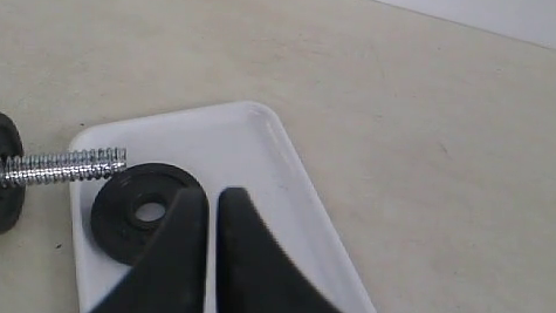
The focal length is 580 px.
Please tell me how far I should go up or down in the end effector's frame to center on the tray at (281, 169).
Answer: The gripper should go 7 inches down.
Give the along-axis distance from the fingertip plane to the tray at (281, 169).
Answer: 14 inches along the approach axis.
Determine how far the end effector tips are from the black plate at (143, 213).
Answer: It's 14 inches.
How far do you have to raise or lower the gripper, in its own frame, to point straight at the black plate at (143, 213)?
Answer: Move 8 inches down.
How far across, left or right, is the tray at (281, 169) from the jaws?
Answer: 2 inches right or so.
